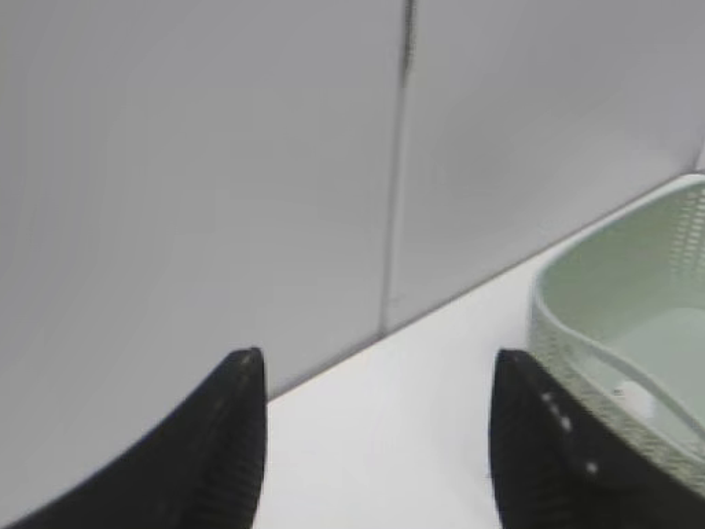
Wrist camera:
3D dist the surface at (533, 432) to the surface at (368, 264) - 27 cm
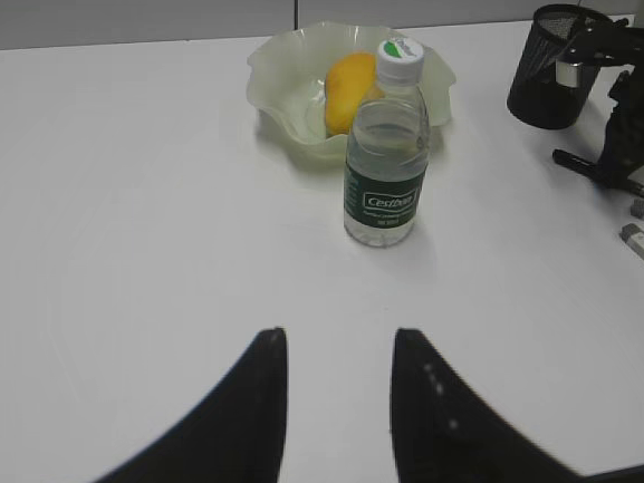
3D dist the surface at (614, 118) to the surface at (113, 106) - 49 cm
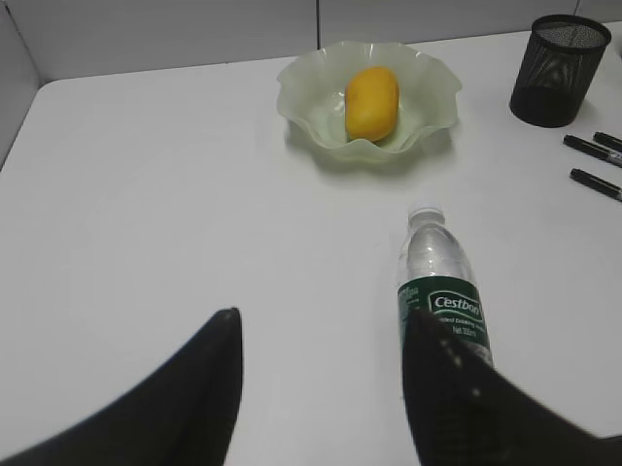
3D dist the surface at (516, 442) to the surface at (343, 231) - 40 cm
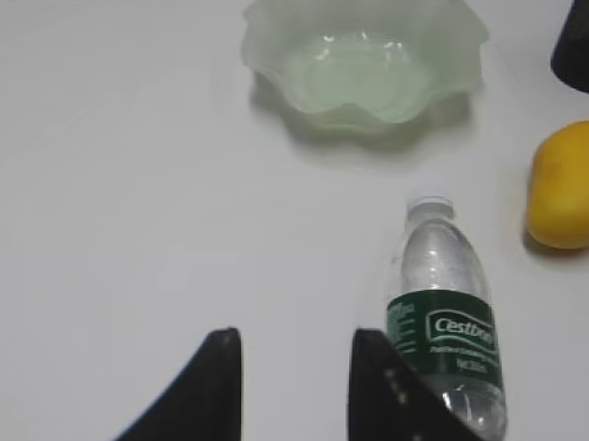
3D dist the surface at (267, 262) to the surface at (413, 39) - 28 cm
